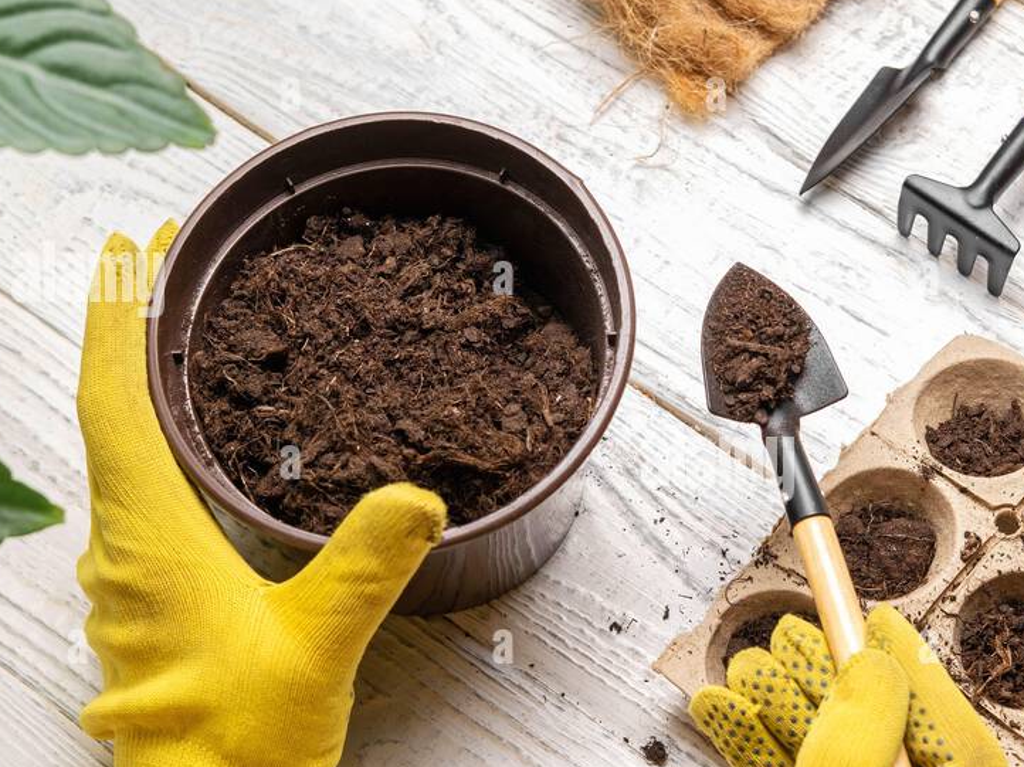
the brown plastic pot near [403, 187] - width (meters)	0.15
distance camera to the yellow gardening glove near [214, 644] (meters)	0.65
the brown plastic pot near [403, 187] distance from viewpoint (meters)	0.68
